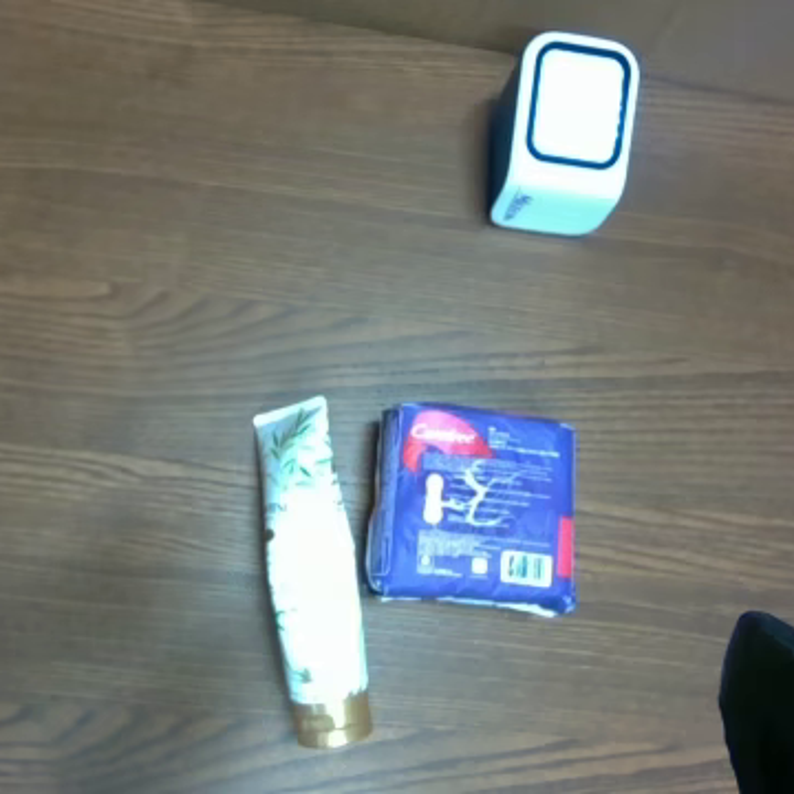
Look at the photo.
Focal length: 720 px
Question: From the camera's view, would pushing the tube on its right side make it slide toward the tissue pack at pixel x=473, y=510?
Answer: No

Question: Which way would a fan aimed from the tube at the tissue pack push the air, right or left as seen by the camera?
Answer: Right

